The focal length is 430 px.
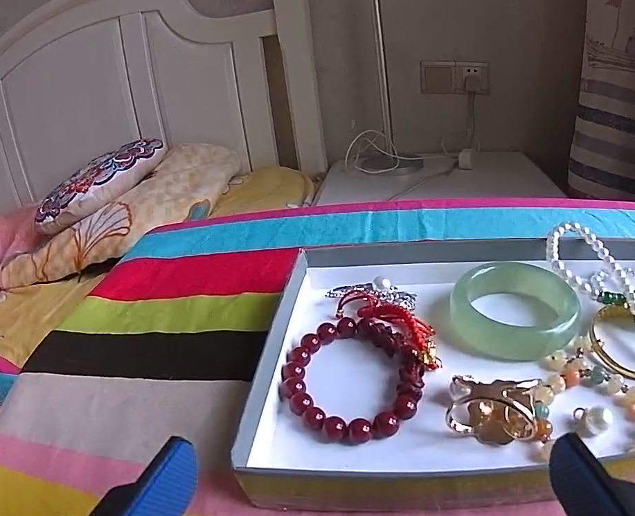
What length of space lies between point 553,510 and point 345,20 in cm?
108.3

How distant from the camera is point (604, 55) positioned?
632 mm

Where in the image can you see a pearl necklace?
(597, 267)

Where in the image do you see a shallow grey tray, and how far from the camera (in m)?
(445, 485), 0.129 m

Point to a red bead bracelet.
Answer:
(352, 385)

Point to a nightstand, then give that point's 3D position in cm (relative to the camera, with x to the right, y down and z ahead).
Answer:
(445, 184), at (26.0, -15.7, 84.9)

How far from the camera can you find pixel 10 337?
2.142 ft

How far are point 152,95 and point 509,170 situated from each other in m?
0.947

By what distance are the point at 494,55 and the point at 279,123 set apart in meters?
0.579

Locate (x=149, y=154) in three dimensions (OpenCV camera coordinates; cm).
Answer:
(-40.4, -25.6, 94.8)

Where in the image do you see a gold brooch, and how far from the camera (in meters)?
(490, 413), 0.166 meters

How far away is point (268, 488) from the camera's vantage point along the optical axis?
14.5 centimetres

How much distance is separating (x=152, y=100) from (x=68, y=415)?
1.059 m

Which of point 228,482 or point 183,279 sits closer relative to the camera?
point 228,482

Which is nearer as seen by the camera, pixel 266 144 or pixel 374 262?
pixel 374 262

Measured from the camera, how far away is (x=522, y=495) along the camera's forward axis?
0.129 m

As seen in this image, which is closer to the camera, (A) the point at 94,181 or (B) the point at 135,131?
(A) the point at 94,181

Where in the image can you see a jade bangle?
(514, 312)

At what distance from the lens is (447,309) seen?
0.827ft

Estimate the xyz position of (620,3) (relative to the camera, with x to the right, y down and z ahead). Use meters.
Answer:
(0.544, -0.527, 0.558)

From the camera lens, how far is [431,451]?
166mm

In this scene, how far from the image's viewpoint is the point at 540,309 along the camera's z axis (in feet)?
0.777

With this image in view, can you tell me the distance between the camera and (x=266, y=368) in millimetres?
196
